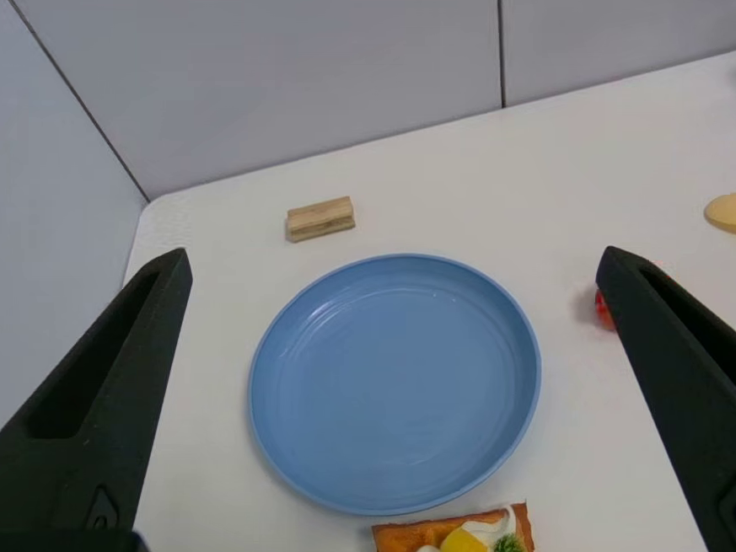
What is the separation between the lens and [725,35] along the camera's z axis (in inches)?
21.62

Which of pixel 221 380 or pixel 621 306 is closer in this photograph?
pixel 621 306

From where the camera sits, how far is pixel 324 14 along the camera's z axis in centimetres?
49.0

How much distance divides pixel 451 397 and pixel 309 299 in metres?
0.13

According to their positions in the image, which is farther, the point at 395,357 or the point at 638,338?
the point at 395,357

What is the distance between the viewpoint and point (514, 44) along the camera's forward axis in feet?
1.74

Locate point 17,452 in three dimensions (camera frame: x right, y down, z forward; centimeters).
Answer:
(-4.5, 2.3, 6.8)

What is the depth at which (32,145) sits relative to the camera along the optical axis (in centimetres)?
43.4

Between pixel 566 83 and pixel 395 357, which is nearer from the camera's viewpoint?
pixel 395 357

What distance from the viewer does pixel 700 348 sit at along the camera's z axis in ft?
0.28

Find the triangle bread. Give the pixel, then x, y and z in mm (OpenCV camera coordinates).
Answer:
[459,549], at (44, 133, 261)

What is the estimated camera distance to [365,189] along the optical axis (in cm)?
53.8

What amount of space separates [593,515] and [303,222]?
0.33 meters

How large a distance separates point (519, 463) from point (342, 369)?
138 mm

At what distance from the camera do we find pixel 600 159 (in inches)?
19.44

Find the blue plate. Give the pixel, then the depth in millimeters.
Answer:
(394, 382), 383 millimeters

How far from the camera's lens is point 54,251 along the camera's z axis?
1.435ft

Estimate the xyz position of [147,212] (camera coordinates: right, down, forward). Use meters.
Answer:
(-0.243, -0.069, 0.597)

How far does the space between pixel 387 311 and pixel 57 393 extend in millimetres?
348
